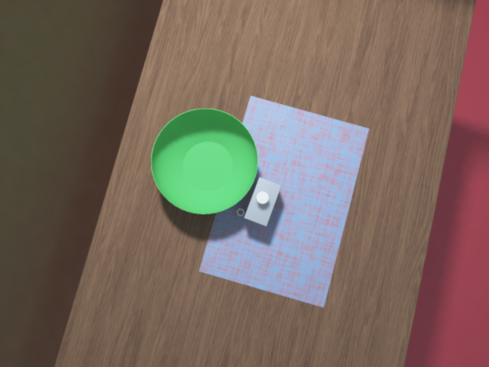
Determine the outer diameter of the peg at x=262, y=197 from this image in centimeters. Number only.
2.8
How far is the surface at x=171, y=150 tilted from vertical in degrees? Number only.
49
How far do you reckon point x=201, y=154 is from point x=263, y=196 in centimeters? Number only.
21.1
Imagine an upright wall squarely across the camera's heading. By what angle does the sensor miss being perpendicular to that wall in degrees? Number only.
7
